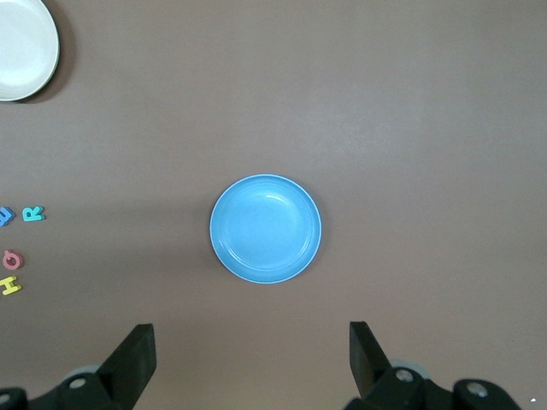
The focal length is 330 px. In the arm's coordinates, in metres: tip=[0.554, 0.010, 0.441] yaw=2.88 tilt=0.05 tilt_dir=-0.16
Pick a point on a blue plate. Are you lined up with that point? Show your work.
Blue plate: pixel (266, 229)
Spot straight below the gripper: (278, 210)
Error right in the image ≈ -0.024 m
Error up in the image ≈ -0.034 m
Image right, in the arm's axes = (cos(yaw), sin(yaw)) = (cos(2.88), sin(2.88)) = (-0.966, 0.259)
Image up, in the arm's axes = (-sin(yaw), cos(yaw)) = (-0.259, -0.966)
Move = error right * image right + error up * image up = -0.024 * (-0.966, 0.259) + (-0.034) * (-0.259, -0.966) = (0.032, 0.027) m
New position = tip + move = (0.554, 0.010) + (0.032, 0.027) = (0.586, 0.037) m
Length of the move = sqrt(0.032^2 + 0.027^2) = 0.042 m
Lined up (within 0.02 m)? 0.042 >= 0.02, so no
